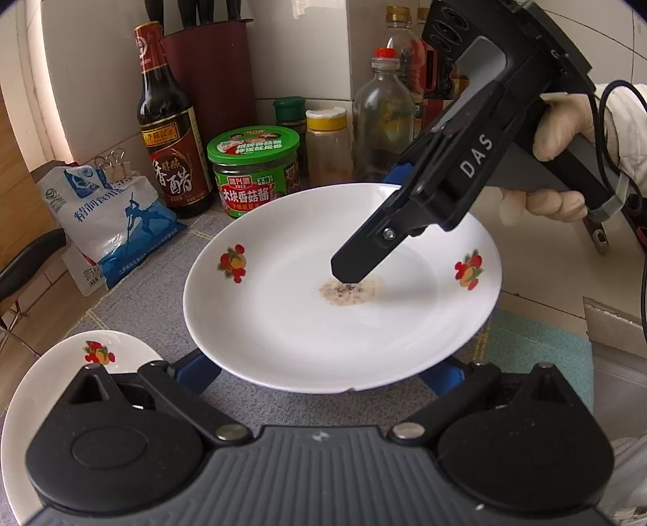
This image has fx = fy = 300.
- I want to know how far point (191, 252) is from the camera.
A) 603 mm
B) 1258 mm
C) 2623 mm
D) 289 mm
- D)
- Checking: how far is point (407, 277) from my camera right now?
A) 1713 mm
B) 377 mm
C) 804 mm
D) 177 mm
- D)
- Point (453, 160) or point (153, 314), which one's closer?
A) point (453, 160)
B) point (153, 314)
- A)
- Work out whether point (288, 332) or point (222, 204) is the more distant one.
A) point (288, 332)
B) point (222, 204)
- B)
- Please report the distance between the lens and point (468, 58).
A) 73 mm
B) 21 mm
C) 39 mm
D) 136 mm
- D)
